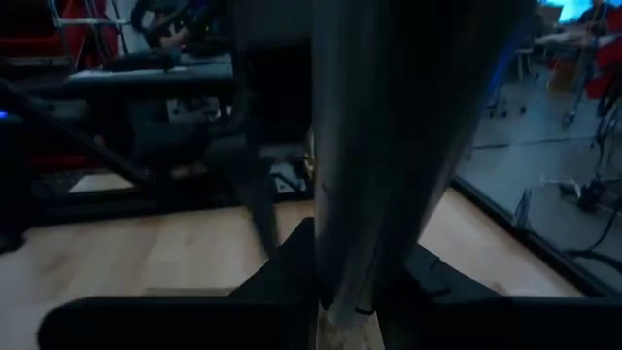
Quick one: depth of the tape strip @ (x=346, y=291)? (in millimetres) Roughly is fine. Tell me briefly.
Answer:
About 72mm from the camera.
